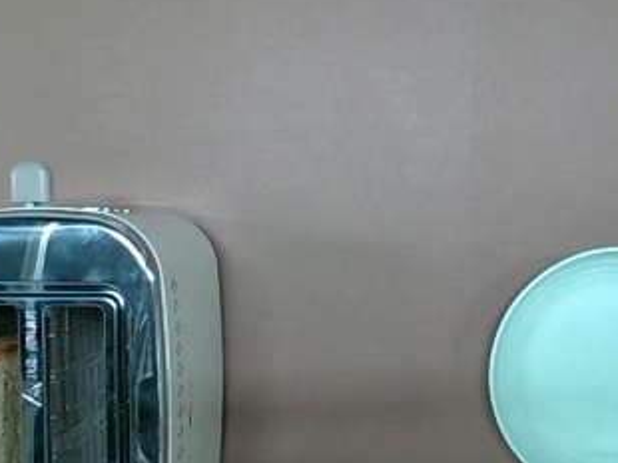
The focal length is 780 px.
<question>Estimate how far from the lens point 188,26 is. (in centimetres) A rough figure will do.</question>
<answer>63 centimetres</answer>
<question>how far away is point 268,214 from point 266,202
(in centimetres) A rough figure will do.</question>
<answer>1 centimetre</answer>
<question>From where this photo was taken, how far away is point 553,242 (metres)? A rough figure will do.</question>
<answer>0.60 metres</answer>
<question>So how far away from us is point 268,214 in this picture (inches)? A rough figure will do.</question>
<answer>25 inches</answer>
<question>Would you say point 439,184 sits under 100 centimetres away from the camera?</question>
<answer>yes</answer>
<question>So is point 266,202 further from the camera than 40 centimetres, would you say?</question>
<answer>yes</answer>
